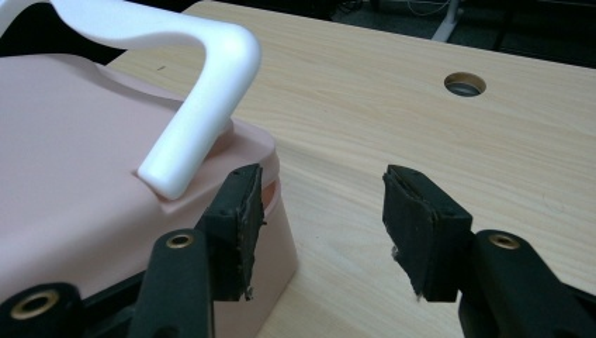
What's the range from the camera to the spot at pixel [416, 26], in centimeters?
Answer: 159.3 centimeters
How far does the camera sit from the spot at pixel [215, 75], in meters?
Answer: 0.156 meters
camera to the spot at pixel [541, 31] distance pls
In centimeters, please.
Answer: 143.4 centimeters
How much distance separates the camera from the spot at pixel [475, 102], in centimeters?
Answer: 37.3 centimeters
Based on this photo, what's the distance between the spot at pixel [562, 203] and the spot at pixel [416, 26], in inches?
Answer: 61.9 inches
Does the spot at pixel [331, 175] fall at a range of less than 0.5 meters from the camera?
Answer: Yes
